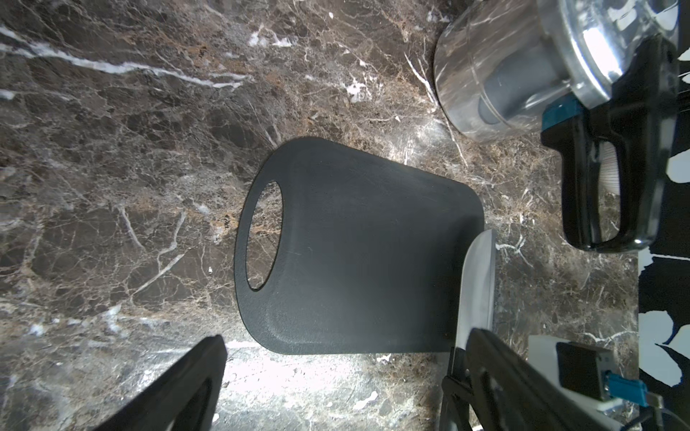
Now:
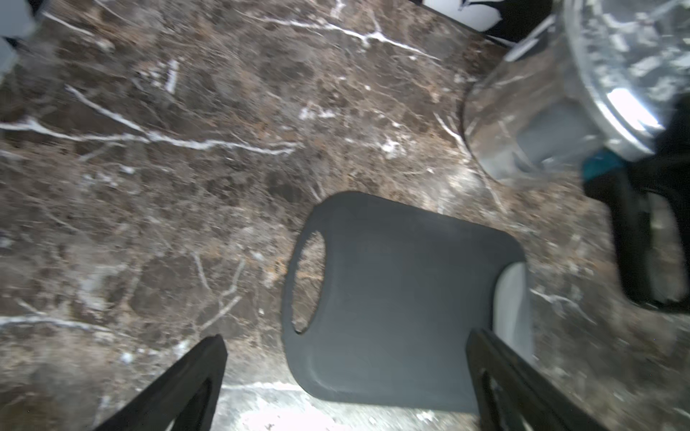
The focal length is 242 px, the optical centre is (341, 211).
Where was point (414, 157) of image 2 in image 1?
[381, 102]
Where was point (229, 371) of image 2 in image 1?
[175, 334]
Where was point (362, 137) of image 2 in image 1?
[324, 75]
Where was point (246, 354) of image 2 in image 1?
[194, 315]
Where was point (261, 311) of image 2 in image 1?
[210, 270]
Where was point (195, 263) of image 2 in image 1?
[121, 217]
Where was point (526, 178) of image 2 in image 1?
[489, 130]
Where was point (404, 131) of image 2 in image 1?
[371, 72]
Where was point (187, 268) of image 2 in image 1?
[111, 223]
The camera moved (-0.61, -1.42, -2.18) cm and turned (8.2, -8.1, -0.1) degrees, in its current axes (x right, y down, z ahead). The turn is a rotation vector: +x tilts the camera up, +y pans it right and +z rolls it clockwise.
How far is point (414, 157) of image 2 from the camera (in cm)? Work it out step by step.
In image 1: (381, 102)
Lens distortion: small, but non-square pixels can throw off triangulation
Estimated depth ≈ 32.6 cm
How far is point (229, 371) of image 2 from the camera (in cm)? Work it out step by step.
In image 1: (175, 334)
Lens distortion: small, but non-square pixels can throw off triangulation
Estimated depth ≈ 22.9 cm
